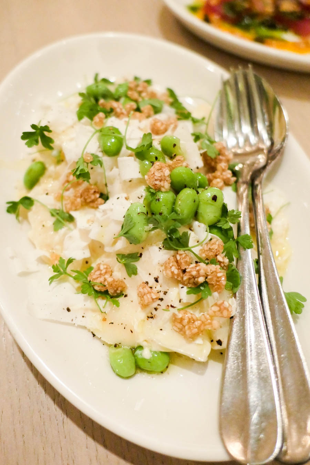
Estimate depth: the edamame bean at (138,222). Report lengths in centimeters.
17.8 centimetres
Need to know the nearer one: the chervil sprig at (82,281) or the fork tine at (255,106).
The chervil sprig
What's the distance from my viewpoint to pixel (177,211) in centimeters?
17.9 centimetres
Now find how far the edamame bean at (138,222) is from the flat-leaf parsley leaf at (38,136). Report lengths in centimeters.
8.5 centimetres
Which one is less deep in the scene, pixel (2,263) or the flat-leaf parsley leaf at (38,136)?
Pixel (2,263)
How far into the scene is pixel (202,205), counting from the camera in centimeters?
18.5 centimetres
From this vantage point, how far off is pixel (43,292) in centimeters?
18.8 centimetres
